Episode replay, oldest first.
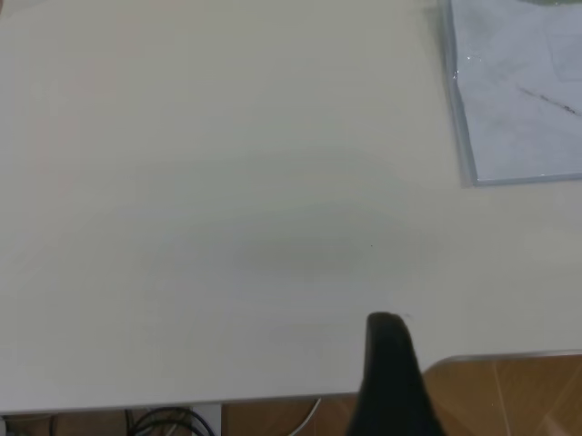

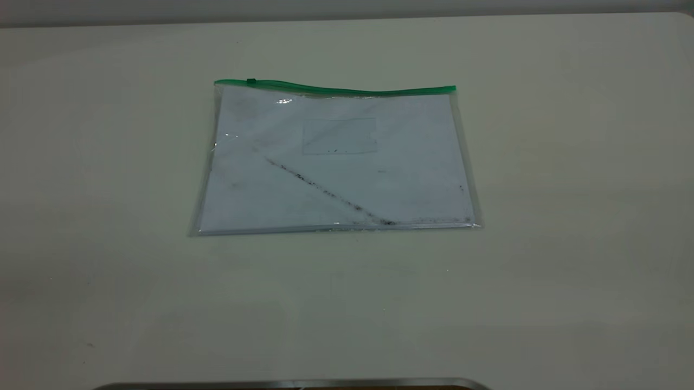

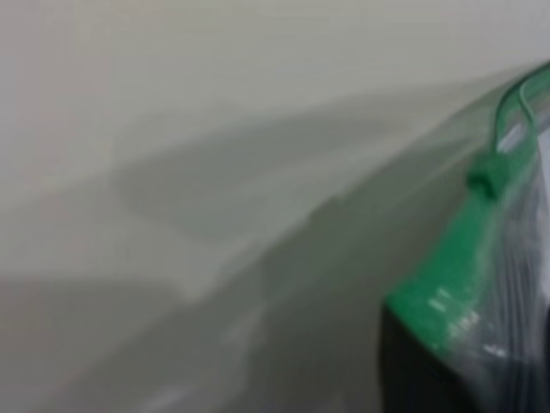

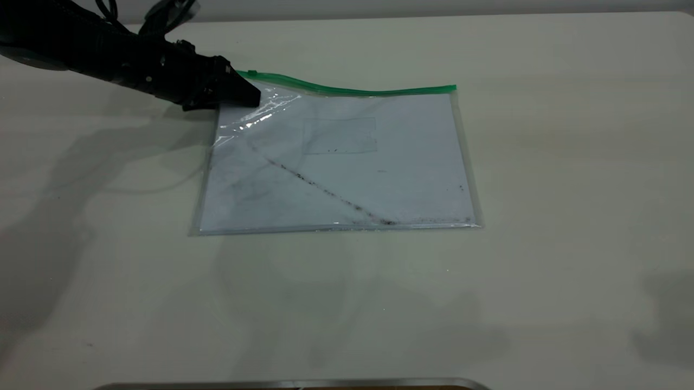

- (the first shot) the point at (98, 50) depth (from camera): 59cm
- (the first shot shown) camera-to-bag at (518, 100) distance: 56cm
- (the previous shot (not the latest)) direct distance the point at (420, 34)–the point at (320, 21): 5cm
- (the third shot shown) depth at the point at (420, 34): 20cm
